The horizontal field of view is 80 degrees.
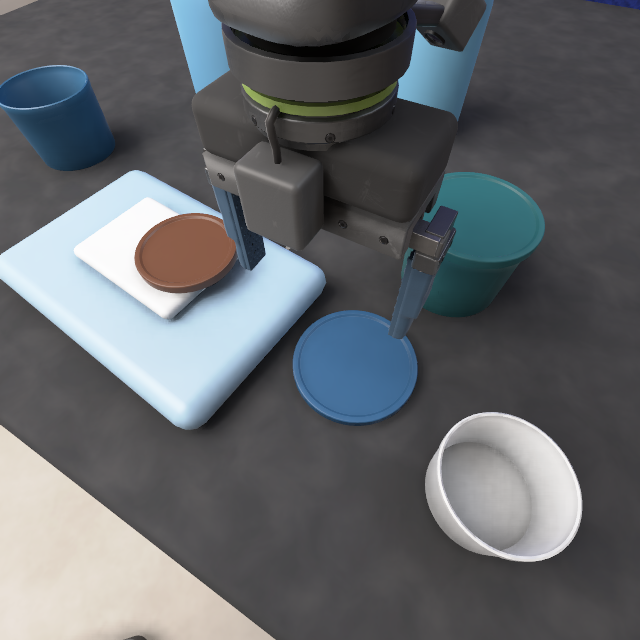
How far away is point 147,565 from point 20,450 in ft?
1.68

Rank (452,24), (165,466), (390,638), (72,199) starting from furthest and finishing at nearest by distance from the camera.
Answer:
(72,199)
(165,466)
(390,638)
(452,24)

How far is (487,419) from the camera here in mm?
275

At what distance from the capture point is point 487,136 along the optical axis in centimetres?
55.0

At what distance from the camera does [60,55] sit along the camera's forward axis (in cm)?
70.7

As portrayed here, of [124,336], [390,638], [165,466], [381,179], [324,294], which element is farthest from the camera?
[324,294]

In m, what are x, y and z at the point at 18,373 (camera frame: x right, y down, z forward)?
(-0.282, 0.050, 0.354)

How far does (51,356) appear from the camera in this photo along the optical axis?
0.36 m

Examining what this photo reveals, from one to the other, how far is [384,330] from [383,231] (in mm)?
209

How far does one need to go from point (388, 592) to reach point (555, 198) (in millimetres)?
474

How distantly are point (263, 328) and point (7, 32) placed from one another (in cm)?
93.0

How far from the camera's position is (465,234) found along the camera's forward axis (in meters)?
0.32

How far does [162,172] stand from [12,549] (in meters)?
1.05

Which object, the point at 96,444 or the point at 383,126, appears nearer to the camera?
the point at 383,126

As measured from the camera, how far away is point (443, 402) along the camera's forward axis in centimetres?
33.4

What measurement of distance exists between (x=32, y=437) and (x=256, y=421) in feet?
0.62

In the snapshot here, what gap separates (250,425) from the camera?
0.33 metres

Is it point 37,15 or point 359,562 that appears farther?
point 37,15

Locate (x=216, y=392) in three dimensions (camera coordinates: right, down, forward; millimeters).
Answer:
(-85, 60, 311)

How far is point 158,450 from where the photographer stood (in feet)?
1.03

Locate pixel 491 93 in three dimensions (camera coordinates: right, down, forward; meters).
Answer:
(0.278, -0.368, 0.615)

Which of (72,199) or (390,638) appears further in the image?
(72,199)

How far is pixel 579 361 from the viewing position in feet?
1.16
